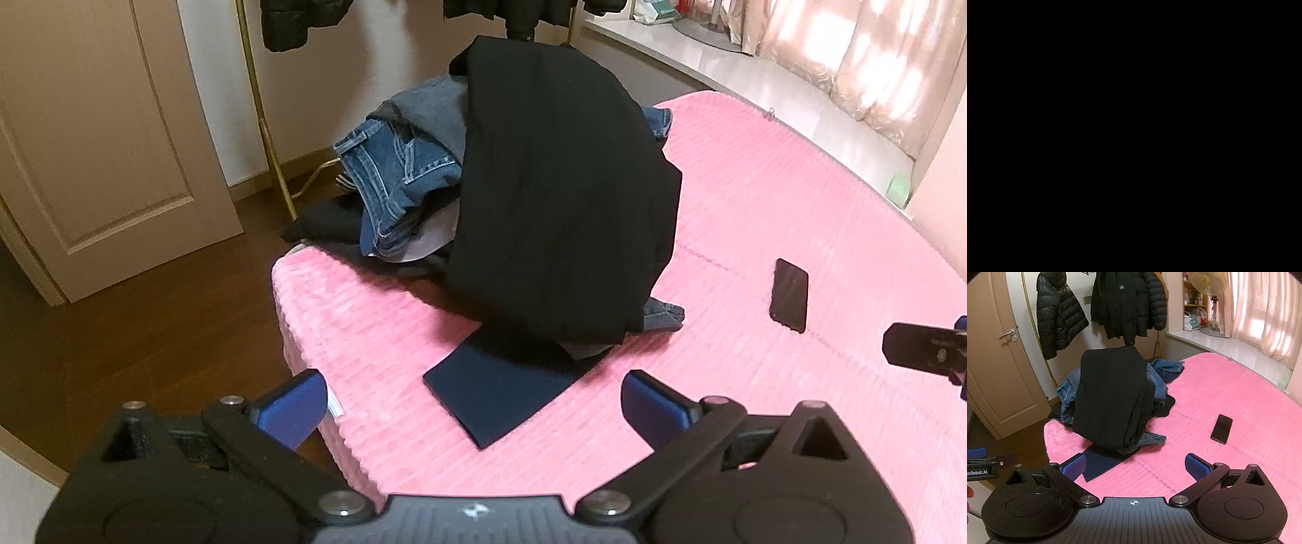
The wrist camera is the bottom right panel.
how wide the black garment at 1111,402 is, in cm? About 28.6 centimeters across.
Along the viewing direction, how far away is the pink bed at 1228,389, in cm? Estimated at 81.9 centimeters.
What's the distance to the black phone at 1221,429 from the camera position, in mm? Estimated at 633 millimeters.
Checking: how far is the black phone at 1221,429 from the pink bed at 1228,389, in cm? Straight line: 34.5 centimeters.
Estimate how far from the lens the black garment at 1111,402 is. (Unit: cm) 53.5 centimeters.
